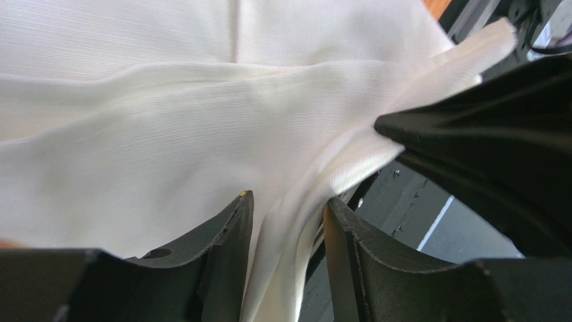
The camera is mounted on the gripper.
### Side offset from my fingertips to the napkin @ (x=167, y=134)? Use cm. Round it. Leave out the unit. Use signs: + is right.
-6

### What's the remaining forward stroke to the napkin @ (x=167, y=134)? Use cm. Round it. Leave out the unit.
2

